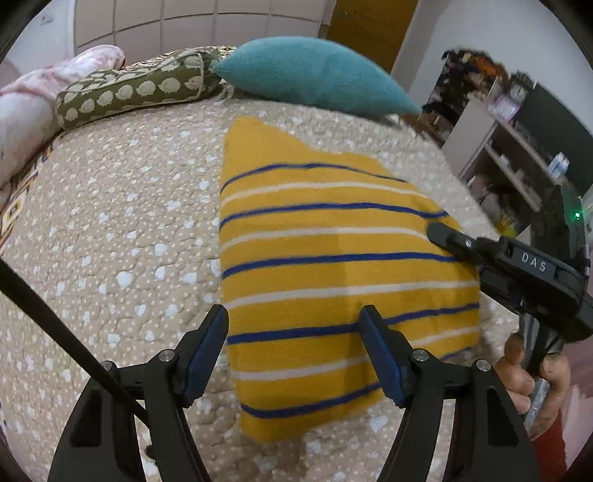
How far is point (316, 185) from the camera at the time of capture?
181mm

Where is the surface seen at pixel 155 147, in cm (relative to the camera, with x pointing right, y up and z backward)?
(-21.8, 14.8, -29.2)

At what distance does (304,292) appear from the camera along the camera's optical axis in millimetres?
136

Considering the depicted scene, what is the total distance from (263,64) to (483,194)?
5.202 feet

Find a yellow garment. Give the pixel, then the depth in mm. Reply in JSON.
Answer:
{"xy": [334, 258], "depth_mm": 146}

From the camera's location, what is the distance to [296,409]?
0.348 feet

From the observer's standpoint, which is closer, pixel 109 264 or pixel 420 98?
pixel 109 264

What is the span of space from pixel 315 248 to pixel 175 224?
15.7 centimetres

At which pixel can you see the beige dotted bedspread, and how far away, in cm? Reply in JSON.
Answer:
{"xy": [126, 221], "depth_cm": 20.9}

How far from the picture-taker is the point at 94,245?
184 mm

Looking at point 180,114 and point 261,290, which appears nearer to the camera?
point 261,290

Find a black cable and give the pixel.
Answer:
[51, 323]

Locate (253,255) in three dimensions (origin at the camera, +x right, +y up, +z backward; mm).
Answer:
(-28, -9, -150)

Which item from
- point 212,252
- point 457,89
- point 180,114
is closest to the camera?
point 212,252

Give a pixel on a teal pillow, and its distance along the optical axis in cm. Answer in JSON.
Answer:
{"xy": [315, 75], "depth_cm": 35.5}

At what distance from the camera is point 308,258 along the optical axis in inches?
5.76

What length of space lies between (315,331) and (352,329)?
0.87 inches

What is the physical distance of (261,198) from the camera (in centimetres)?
17.7

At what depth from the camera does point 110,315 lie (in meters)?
0.151

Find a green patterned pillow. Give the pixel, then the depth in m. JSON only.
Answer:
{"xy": [134, 89], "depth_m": 0.300}

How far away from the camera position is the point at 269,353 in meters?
0.121

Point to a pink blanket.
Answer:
[24, 108]

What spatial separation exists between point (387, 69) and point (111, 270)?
3.415 meters
